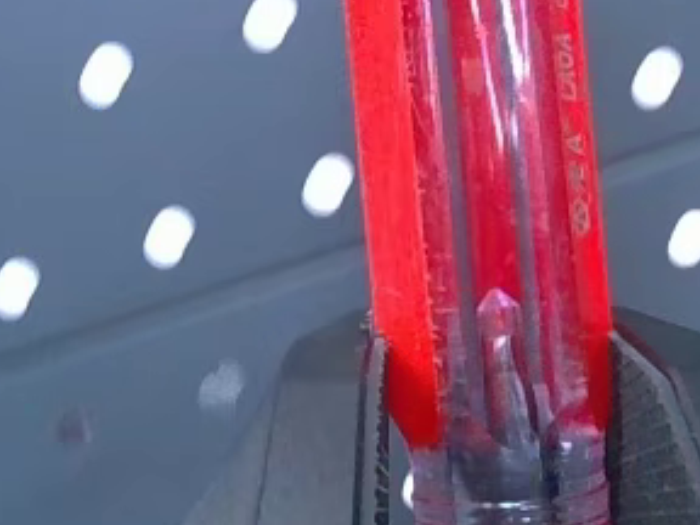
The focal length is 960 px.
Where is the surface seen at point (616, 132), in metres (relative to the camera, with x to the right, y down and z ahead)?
(0.036, -0.018, 0.129)

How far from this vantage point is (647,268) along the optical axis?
132 millimetres

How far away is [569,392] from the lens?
3.40 inches

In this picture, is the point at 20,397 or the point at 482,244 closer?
the point at 482,244

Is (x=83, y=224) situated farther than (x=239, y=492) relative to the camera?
Yes

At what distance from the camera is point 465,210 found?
3.37 inches

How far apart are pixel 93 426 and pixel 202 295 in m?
0.024

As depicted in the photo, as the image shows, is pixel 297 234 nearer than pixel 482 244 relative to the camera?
No

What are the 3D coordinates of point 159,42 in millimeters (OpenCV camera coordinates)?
(-25, -29, 127)

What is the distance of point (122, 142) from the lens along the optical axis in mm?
130

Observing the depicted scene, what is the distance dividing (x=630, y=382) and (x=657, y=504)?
12 millimetres

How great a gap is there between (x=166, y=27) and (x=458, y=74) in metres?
0.055

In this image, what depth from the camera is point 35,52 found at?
128 mm

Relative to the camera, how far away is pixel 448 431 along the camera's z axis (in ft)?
0.287

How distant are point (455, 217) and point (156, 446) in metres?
0.069

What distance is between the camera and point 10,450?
13.7 cm

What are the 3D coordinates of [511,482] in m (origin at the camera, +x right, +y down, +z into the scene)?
(0.015, 0.020, 0.086)

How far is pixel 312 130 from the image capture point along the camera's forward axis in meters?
0.128

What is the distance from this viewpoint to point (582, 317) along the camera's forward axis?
0.285 ft

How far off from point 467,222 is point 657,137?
55 mm

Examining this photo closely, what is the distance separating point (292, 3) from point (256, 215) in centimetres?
2.8
